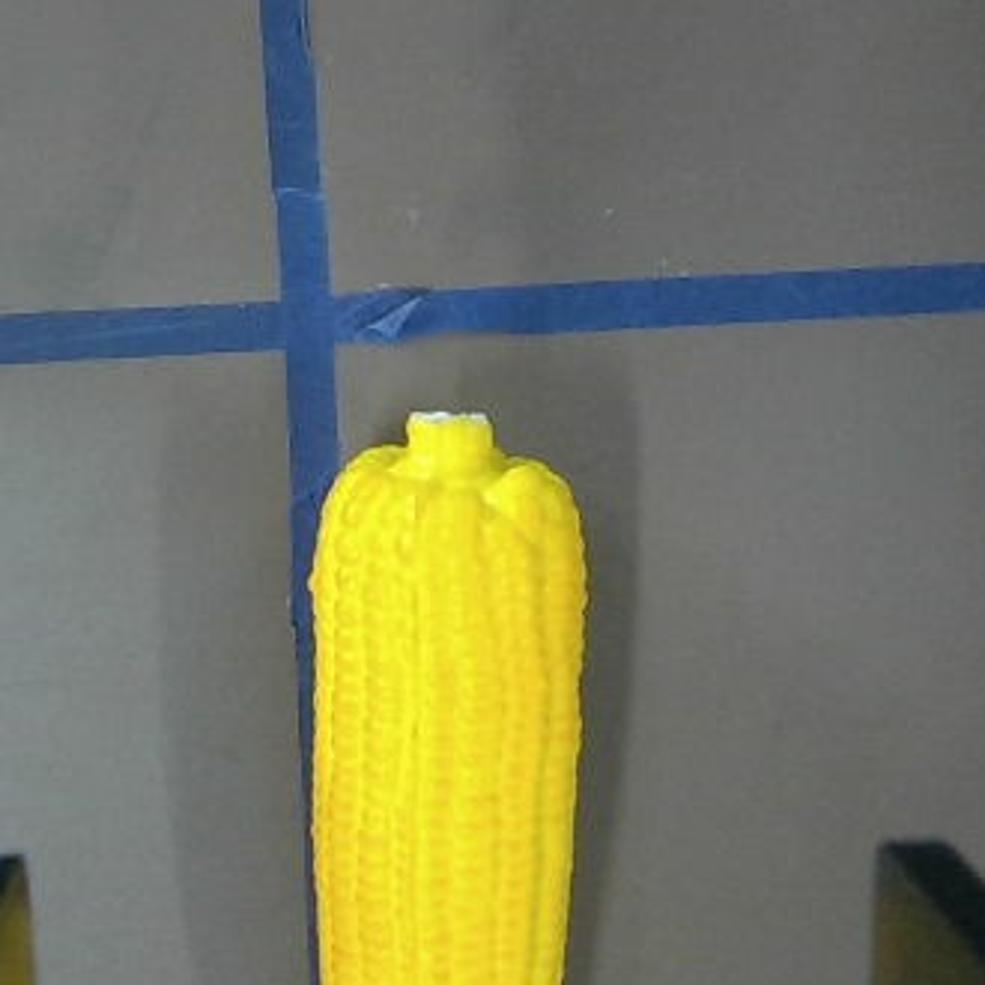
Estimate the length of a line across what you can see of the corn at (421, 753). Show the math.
Physical size ≈ 4.8 cm
Edges: (314, 753), (577, 753)
Size in pixels = 577 − 314 = 263 px
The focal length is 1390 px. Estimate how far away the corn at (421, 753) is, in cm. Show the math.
Distance = focal length × physical size ÷ size in pixels = 1390 × 4.8 ÷ 263 = 25.4 cm
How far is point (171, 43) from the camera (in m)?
0.27
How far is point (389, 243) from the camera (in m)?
0.27
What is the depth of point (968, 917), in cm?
12.6
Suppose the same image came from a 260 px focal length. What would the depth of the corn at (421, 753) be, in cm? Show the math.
Distance = focal length × physical size ÷ size in pixels = 260 × 4.8 ÷ 263 = 4.7 cm
